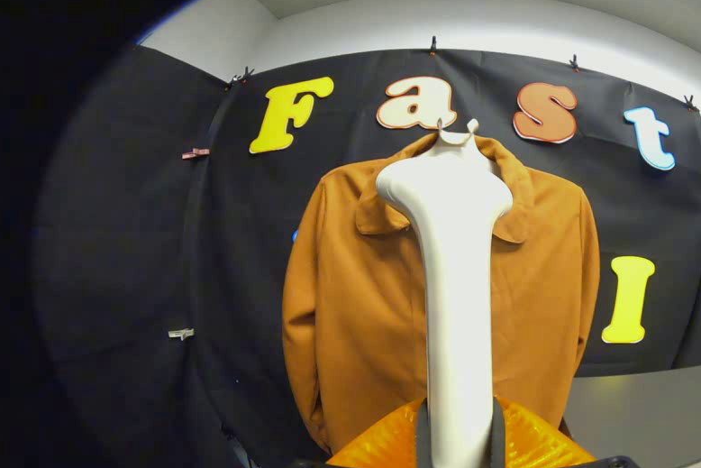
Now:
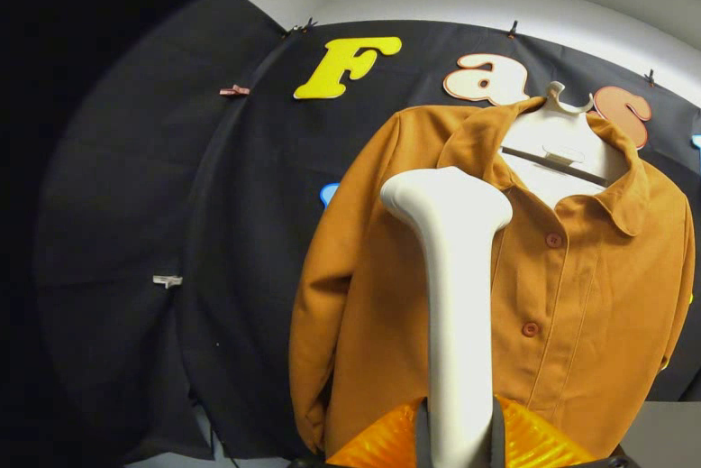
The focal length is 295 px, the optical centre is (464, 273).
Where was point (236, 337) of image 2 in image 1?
[251, 372]
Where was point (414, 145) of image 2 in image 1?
[337, 204]
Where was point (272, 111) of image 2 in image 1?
[235, 168]
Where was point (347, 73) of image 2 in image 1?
[291, 122]
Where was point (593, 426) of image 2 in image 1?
[530, 401]
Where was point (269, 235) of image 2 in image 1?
[259, 280]
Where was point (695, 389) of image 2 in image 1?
[683, 354]
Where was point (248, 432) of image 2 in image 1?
[280, 455]
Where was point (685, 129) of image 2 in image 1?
[616, 107]
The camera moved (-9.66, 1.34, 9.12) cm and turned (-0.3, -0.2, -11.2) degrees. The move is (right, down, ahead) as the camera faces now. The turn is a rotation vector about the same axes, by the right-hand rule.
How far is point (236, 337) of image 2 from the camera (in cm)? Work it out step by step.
In image 1: (251, 372)
Lens distortion: too large to triangulate
Estimated depth ≈ 67.8 cm
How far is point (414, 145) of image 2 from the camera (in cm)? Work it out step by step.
In image 1: (337, 204)
Lens distortion: too large to triangulate
Estimated depth ≈ 27.7 cm
